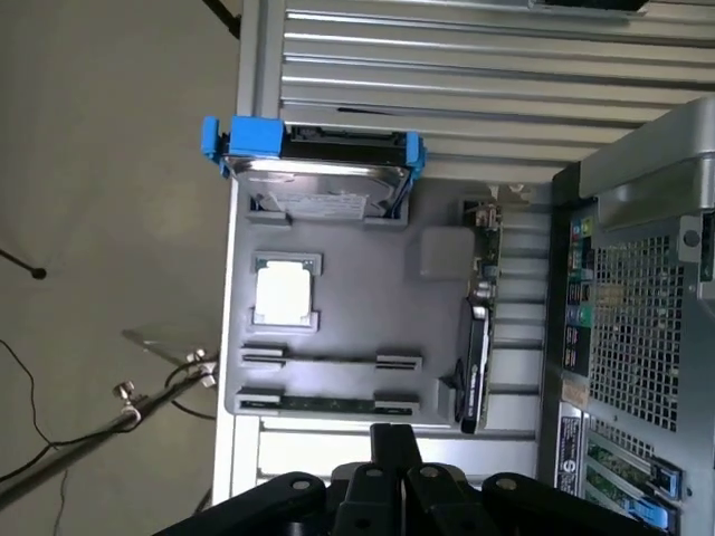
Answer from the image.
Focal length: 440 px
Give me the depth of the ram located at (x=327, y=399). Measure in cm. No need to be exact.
It's roughly 37 centimetres from the lens.
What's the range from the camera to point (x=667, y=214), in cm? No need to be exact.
It's 25 centimetres away.
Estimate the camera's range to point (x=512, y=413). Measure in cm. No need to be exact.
That's 37 centimetres.
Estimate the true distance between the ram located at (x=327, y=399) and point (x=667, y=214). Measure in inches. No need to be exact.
~11 inches
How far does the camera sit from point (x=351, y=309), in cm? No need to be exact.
Its depth is about 37 centimetres.
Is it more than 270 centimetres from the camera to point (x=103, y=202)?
No.
